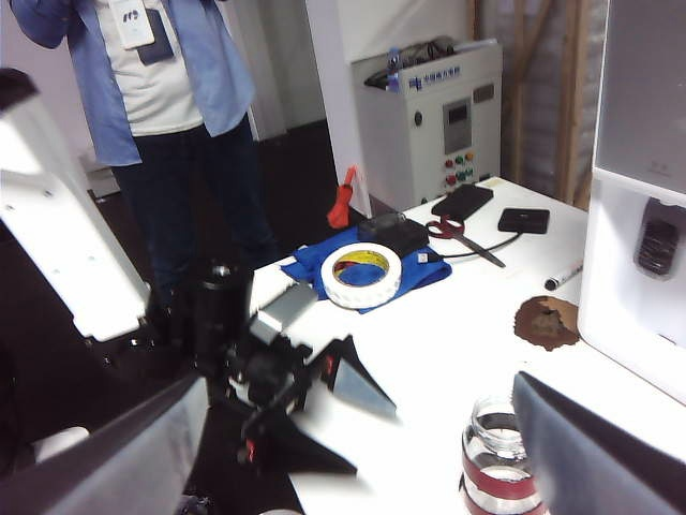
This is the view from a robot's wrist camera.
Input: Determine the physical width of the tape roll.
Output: 114 millimeters.
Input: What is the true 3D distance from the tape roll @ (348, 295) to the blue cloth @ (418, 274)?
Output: 111 millimeters.
